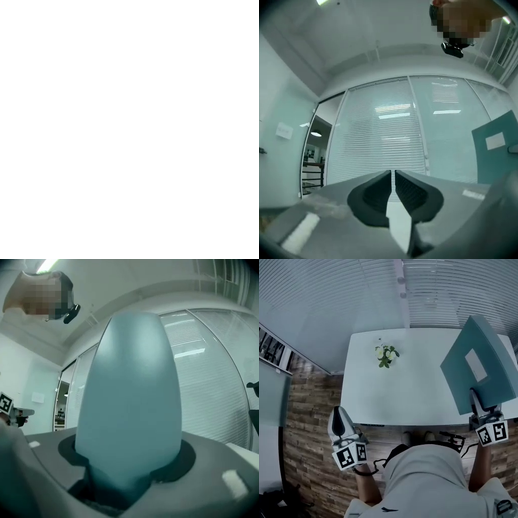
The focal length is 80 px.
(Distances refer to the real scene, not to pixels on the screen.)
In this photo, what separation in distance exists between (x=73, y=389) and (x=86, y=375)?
358mm

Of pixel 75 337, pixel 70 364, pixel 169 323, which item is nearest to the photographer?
pixel 169 323

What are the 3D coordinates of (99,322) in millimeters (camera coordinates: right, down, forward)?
(-722, -1668, 1479)

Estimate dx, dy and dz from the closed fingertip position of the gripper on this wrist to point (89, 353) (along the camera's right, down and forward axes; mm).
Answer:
(-710, -691, 1120)

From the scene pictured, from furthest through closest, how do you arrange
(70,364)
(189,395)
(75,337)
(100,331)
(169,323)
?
(75,337)
(70,364)
(100,331)
(169,323)
(189,395)

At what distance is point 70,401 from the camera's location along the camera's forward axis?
104.0 cm

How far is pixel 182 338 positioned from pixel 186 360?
0.262 metres

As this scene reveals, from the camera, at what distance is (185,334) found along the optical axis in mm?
578

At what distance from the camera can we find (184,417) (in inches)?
17.64

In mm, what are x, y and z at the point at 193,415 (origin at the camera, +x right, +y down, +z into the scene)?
(438, 183, 423)

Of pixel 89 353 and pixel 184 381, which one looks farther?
pixel 89 353

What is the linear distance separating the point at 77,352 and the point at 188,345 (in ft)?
6.487

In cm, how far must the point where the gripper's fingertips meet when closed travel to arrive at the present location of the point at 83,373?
128.2

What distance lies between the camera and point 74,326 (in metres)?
1.411

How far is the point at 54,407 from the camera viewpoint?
54.61 inches

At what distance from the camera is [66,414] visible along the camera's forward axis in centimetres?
100.0

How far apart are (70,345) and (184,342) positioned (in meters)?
2.979

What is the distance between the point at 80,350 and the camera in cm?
137.1

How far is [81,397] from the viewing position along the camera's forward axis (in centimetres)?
94.9

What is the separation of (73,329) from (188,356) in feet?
8.636

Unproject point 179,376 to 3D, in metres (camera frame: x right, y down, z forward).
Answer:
(0.382, -0.089, 0.530)

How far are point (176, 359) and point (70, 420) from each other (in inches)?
58.80

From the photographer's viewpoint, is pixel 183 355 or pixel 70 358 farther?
pixel 70 358

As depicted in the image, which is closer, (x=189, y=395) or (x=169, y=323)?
(x=189, y=395)

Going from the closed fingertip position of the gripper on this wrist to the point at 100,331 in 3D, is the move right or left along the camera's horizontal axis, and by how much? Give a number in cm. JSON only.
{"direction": "left", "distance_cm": 55.6}

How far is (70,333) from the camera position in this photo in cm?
154.3
